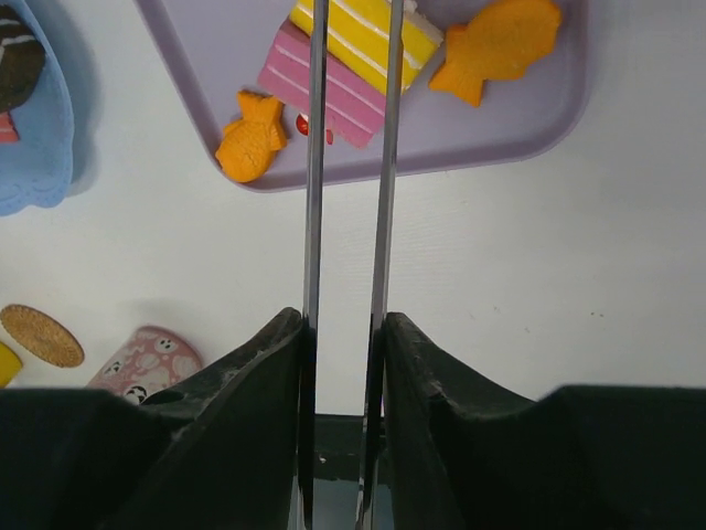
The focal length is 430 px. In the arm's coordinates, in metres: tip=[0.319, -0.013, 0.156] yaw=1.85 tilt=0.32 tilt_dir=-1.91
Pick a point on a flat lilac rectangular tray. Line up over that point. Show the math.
Flat lilac rectangular tray: at (496, 123)
Spot straight below the gripper: (407, 150)
Offset right in the picture: about 0.046 m
Offset up in the picture: about 0.021 m
Picture right, in the arm's axes = (cos(yaw), sin(yaw)) = (cos(1.85), sin(1.85)) = (-0.276, 0.961)
Picture up, in the arm's axes = (-sin(yaw), cos(yaw)) = (-0.961, -0.276)
Move = offset right * picture right + offset up * picture up = 0.046 * (-0.276, 0.961) + 0.021 * (-0.961, -0.276) = (-0.033, 0.038) m
Goal = tip + move = (0.319, -0.013) + (-0.033, 0.038) = (0.286, 0.025) m
Length of the move = sqrt((-0.033)^2 + 0.038^2) = 0.050 m
Lined up already (within 0.02 m)? 0.050 >= 0.02, so no
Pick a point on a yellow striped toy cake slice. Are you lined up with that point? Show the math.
Yellow striped toy cake slice: at (351, 45)
Spot straight below the gripper: (407, 150)
Offset right in the picture: about -0.026 m
Offset up in the picture: about 0.061 m
Picture right, in the arm's axes = (cos(yaw), sin(yaw)) = (cos(1.85), sin(1.85)) = (-0.276, 0.961)
Picture up, in the arm's axes = (-sin(yaw), cos(yaw)) = (-0.961, -0.276)
Move = offset right * picture right + offset up * picture up = -0.026 * (-0.276, 0.961) + 0.061 * (-0.961, -0.276) = (-0.051, -0.042) m
Goal = tip + move = (0.319, -0.013) + (-0.051, -0.042) = (0.268, -0.055) m
Length of the move = sqrt((-0.051)^2 + (-0.042)^2) = 0.066 m
Lined up (within 0.02 m)? 0.066 >= 0.02, so no
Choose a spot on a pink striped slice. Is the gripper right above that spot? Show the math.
Pink striped slice: at (337, 99)
Spot straight below the gripper: (407, 150)
Offset right in the picture: about -0.034 m
Offset up in the picture: about 0.035 m
Picture right, in the arm's axes = (cos(yaw), sin(yaw)) = (cos(1.85), sin(1.85)) = (-0.276, 0.961)
Picture up, in the arm's axes = (-sin(yaw), cos(yaw)) = (-0.961, -0.276)
Move = offset right * picture right + offset up * picture up = -0.034 * (-0.276, 0.961) + 0.035 * (-0.961, -0.276) = (-0.024, -0.042) m
Goal = tip + move = (0.319, -0.013) + (-0.024, -0.042) = (0.295, -0.055) m
Length of the move = sqrt((-0.024)^2 + (-0.042)^2) = 0.048 m
Lined up (within 0.02 m)? 0.048 >= 0.02, so no
